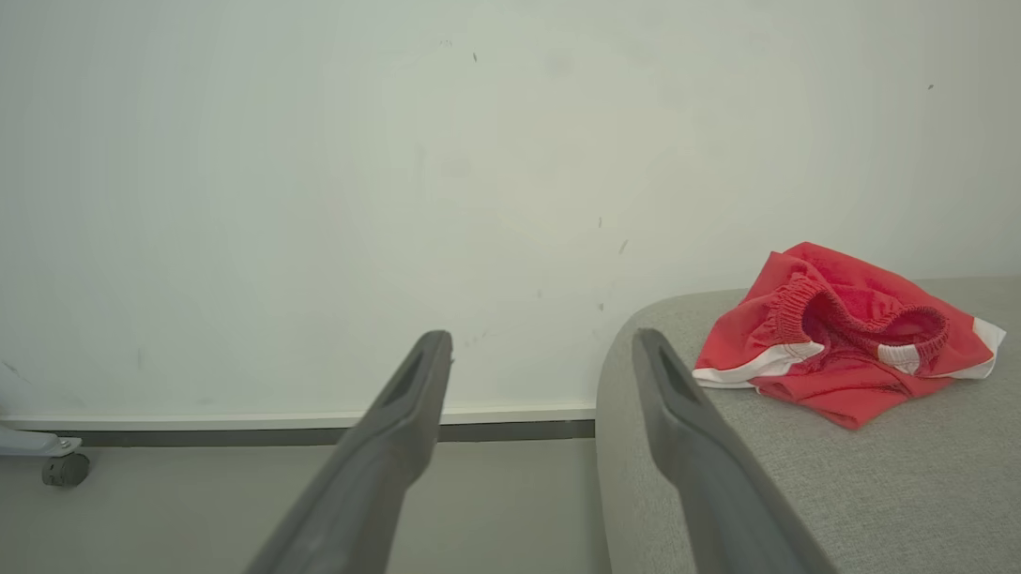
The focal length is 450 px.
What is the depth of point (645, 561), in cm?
32.0
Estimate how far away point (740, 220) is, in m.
0.619
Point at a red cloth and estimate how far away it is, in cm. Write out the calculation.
Pixel: (839, 339)
Edge pixels: (735, 307), (954, 377)
Apparent size = √((954 - 735)² + (377 - 307)²) = 230 px
Physical size ≈ 15.3 cm
Distance = focal length × physical size / apparent size = 450 × 15.3 / 230 = 29.9 cm
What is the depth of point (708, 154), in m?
0.580
